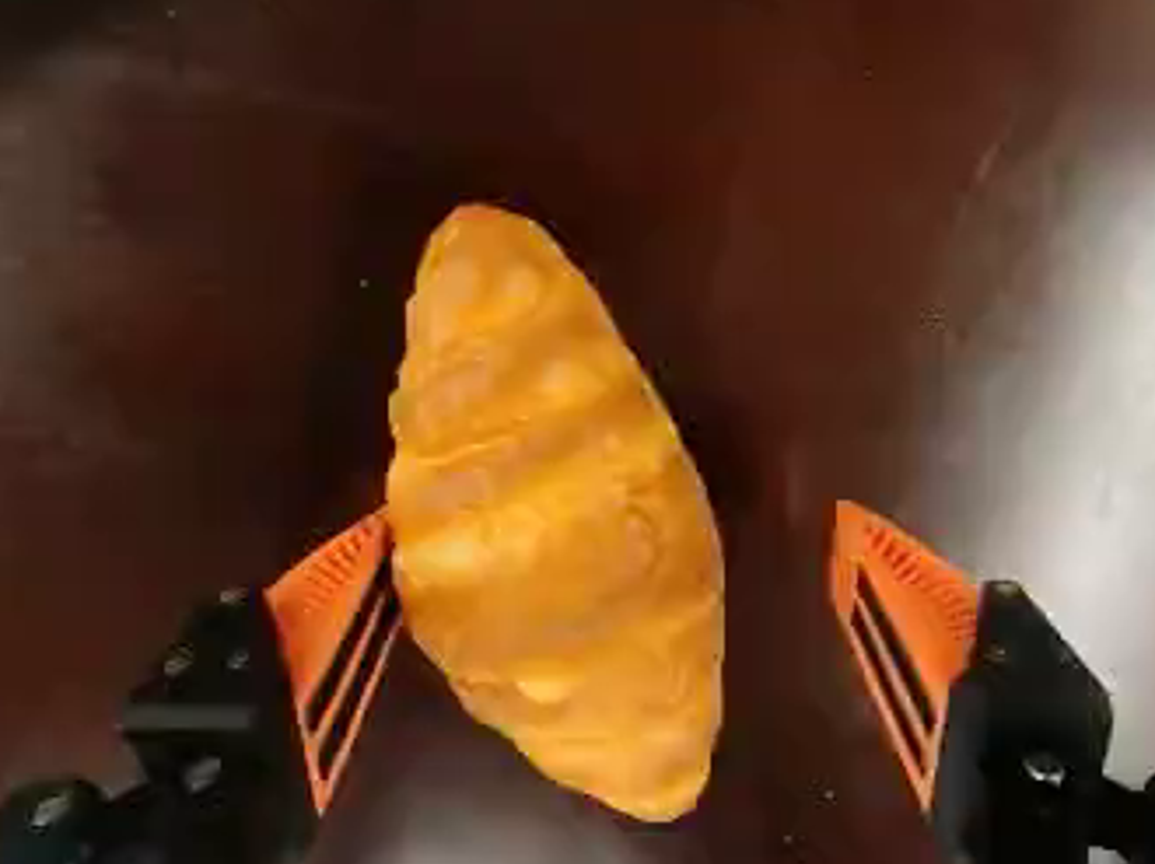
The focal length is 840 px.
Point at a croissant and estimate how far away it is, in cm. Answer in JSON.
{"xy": [558, 550], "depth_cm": 15.6}
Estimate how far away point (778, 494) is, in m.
0.208
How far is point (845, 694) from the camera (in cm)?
22.3
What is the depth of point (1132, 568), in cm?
22.3
